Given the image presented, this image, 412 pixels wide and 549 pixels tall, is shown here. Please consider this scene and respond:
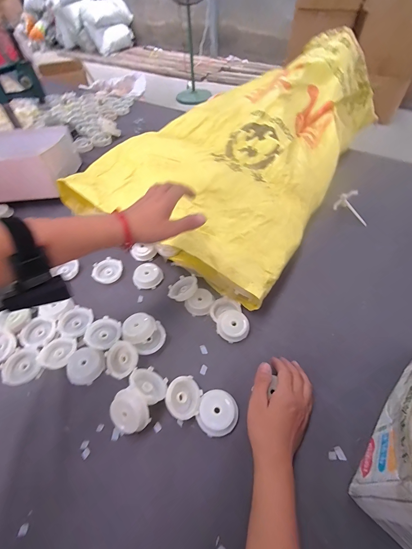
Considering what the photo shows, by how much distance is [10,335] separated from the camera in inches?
17.14

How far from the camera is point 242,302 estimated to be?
46.9 centimetres

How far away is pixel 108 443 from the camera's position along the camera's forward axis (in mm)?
354

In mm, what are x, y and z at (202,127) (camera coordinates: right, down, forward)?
(-9, -360, 640)

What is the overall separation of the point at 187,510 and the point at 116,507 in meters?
0.086

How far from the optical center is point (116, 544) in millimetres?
297

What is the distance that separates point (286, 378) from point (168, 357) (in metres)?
0.182

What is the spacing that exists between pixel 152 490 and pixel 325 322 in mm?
360

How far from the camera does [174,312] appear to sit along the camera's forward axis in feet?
1.544

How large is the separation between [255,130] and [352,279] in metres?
0.385

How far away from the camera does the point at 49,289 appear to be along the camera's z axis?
30.7 centimetres

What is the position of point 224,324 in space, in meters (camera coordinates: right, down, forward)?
(0.031, 0.085, 0.439)

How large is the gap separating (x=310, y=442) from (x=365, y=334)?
0.197m

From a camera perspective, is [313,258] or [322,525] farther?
[313,258]

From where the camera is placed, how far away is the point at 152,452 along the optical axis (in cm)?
35.1

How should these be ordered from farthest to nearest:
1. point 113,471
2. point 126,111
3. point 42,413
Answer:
point 126,111, point 42,413, point 113,471

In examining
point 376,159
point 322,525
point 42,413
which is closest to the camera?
point 322,525

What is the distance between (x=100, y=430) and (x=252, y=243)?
371 mm

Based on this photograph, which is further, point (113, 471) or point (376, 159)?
point (376, 159)

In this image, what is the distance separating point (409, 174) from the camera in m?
0.742

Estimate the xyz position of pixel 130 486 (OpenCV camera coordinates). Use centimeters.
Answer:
(-9.6, 26.8, 33.0)

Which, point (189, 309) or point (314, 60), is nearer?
point (189, 309)

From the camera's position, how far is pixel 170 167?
21.45 inches
